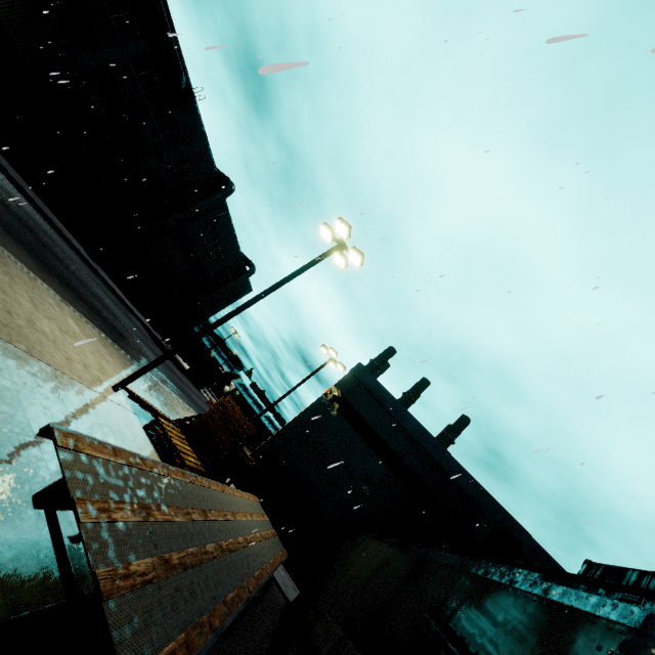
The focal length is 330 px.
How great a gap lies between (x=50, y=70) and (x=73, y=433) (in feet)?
101

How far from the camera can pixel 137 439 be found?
9.45 meters

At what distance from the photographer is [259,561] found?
6.71 meters

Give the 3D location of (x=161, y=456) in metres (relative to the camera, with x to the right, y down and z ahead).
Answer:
(-5.15, 4.01, 10.15)

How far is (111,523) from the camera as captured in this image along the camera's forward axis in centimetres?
275

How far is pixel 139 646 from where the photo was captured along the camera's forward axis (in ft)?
7.41

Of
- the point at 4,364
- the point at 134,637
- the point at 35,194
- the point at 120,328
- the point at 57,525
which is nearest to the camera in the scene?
the point at 134,637

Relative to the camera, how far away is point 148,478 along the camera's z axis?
13.0 feet

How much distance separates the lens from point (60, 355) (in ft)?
27.5

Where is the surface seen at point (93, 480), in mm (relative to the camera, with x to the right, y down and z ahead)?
(-2049, 1340, 2869)

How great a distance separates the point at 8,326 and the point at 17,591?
5.68 metres

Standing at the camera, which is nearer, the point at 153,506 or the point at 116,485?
the point at 116,485

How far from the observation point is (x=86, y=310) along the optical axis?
52.2ft

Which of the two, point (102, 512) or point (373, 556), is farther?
point (373, 556)

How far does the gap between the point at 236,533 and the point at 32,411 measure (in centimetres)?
422

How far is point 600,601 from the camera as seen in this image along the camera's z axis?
75.0 inches

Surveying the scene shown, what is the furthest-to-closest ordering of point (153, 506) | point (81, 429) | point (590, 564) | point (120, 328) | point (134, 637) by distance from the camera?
point (120, 328) > point (590, 564) > point (81, 429) > point (153, 506) > point (134, 637)

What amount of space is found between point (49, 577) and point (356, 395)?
19056 millimetres

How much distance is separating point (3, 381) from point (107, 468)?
3.97 m

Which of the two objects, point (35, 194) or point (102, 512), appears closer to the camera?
point (102, 512)

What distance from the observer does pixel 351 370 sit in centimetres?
2262

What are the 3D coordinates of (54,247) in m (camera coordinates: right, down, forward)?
(-16.27, -4.79, 19.53)

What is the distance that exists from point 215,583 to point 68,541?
2126 mm
